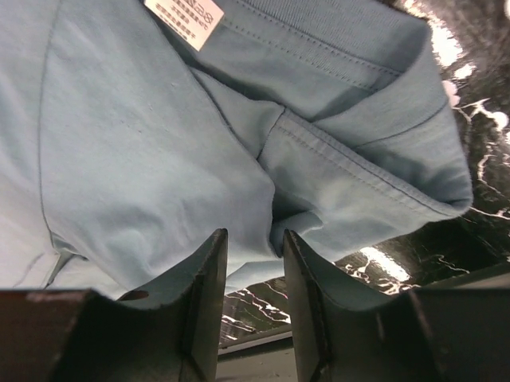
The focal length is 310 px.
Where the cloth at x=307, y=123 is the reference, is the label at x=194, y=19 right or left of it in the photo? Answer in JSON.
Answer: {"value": "left"}
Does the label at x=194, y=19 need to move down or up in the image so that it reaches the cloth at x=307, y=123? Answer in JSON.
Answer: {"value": "down"}
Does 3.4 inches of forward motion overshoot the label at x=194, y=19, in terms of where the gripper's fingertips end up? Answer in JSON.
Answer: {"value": true}
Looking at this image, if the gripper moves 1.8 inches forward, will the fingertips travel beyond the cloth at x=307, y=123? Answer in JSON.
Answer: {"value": true}
